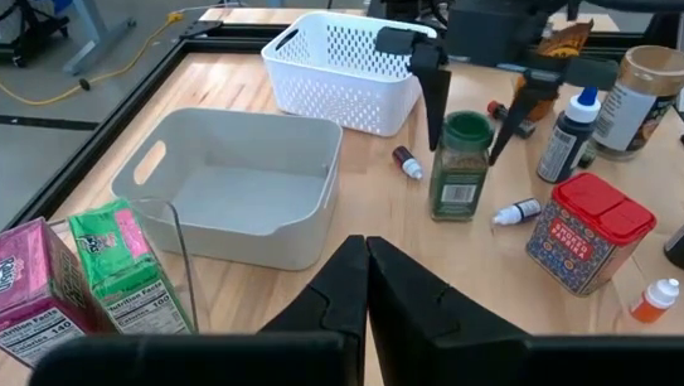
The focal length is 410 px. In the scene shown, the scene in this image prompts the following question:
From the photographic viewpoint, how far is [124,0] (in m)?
3.076

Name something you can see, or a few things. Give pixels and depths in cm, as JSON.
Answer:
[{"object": "red paprika tin", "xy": [588, 230], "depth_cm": 31.7}, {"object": "brown jar", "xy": [641, 95], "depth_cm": 41.0}, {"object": "green-capped spice jar", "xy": [460, 172], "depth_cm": 36.4}]

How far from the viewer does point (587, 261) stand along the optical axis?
331 mm

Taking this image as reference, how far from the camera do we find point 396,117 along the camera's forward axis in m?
0.496

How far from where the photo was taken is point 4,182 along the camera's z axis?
5.725 ft

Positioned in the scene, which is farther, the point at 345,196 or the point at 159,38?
the point at 159,38

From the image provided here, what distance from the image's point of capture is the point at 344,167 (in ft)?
1.579

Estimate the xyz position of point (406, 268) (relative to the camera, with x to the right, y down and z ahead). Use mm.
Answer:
(13, 15, 84)

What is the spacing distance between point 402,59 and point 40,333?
51.2 centimetres

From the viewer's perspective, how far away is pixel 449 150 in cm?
35.8

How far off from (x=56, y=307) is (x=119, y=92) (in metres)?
2.327

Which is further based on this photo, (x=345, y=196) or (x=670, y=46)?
(x=670, y=46)

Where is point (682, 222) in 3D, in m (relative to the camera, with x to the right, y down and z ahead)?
(0.335, 0.029, 0.409)

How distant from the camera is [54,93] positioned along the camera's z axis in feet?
7.278

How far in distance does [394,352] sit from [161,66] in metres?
0.670

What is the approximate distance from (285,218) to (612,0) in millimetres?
319

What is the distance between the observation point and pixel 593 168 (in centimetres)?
46.4
